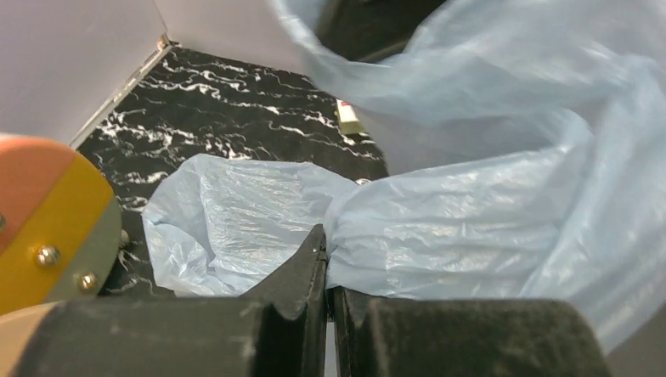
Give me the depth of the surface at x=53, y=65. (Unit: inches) 24.4in
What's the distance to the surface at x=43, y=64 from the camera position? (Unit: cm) 60.2cm
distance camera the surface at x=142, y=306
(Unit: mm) 33mm
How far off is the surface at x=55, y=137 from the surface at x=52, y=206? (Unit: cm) 33.8cm
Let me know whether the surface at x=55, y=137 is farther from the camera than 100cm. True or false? False
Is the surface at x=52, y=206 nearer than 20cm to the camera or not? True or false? False
